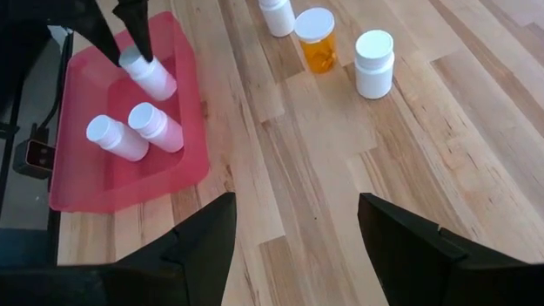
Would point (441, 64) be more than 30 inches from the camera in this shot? no
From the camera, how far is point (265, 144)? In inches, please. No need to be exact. 14 inches
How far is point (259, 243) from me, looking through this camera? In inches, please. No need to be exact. 12 inches
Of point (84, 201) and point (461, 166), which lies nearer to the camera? point (461, 166)
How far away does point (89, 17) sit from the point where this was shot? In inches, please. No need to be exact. 12 inches
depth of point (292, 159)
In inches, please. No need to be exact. 13 inches
